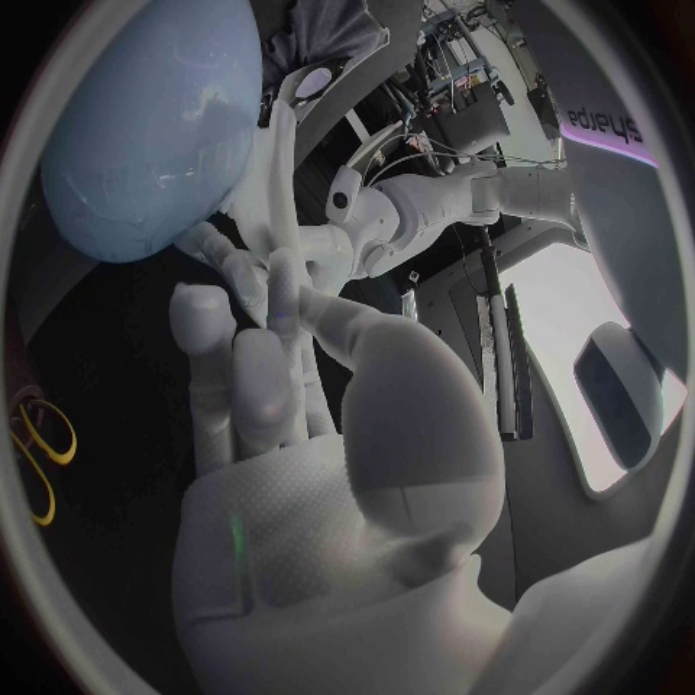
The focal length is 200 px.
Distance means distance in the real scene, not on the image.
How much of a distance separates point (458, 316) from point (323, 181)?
1840 mm

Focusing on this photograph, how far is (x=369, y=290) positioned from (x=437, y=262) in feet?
4.943

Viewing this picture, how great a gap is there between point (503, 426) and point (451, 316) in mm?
1855

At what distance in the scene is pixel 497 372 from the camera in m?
0.452

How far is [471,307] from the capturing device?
1.881m

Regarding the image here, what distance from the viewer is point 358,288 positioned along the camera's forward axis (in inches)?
62.04

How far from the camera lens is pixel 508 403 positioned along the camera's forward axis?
401 millimetres

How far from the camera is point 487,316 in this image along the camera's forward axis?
51.2cm

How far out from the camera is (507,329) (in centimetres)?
45.6

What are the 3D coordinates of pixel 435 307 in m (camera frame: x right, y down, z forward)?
(1.158, -0.393, 2.246)

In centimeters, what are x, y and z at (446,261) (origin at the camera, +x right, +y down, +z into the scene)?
(155.9, -102.4, 255.6)

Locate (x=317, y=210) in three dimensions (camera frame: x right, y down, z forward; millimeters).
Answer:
(-193, -868, 1398)

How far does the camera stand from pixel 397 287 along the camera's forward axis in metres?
2.743

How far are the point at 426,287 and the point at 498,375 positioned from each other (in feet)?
7.861

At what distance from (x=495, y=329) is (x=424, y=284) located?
2402 mm

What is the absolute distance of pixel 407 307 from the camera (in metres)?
2.509

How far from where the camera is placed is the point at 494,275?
514 millimetres
